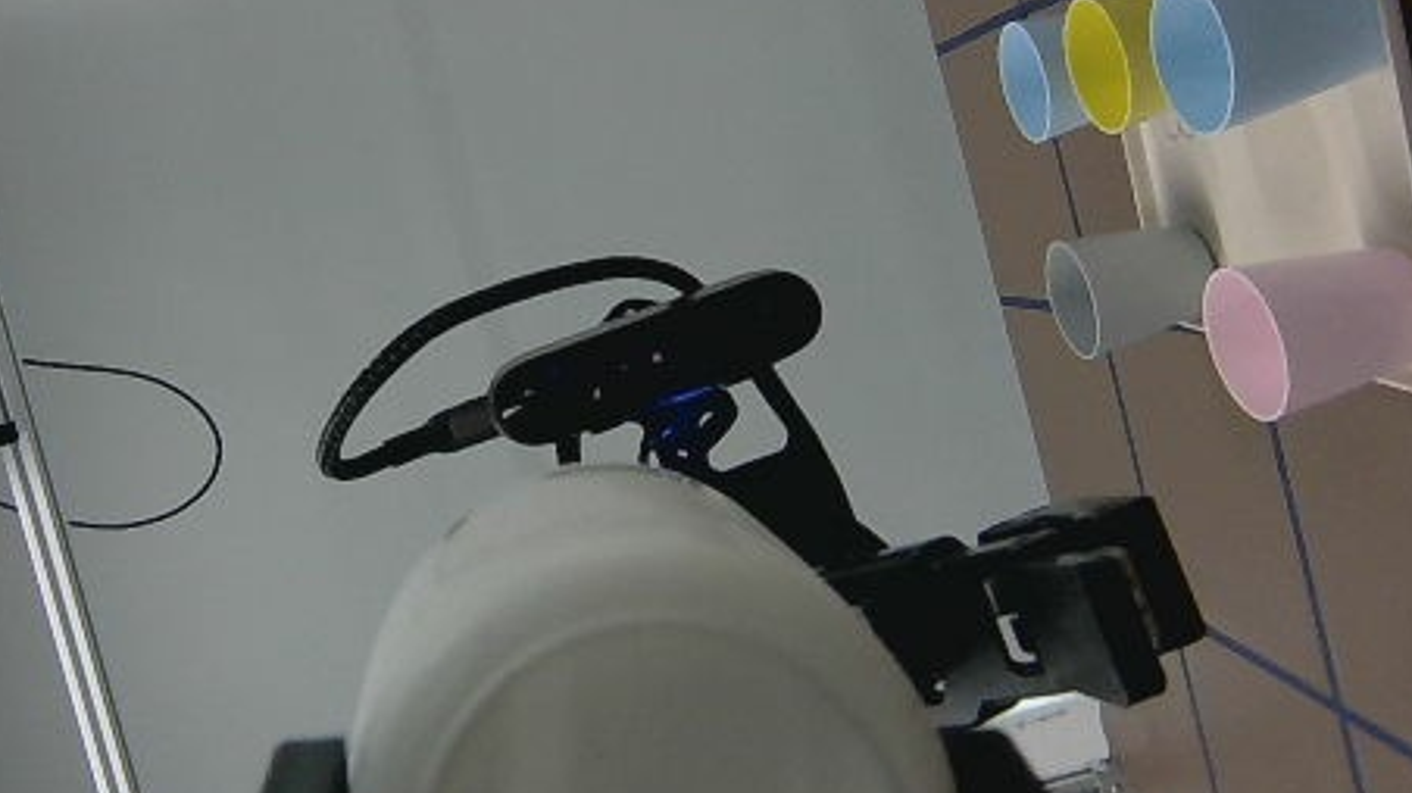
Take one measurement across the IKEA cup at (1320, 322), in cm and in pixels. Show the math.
Actual size: about 6.7 cm
Opposite edges: (1310, 257), (1333, 396)
Apparent size = sqrt((1333 - 1310)^2 + (396 - 257)^2) = 141 px
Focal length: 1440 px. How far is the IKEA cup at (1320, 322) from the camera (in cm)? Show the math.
Depth = focal length * actual size / apparent size = 1440 * 6.7 / 141 = 68.4 cm
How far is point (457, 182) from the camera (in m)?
2.273
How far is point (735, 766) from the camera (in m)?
0.139
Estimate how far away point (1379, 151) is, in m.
0.692
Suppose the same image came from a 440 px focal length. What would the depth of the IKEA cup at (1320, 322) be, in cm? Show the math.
Depth = focal length * actual size / apparent size = 440 * 6.7 / 141 = 20.9 cm
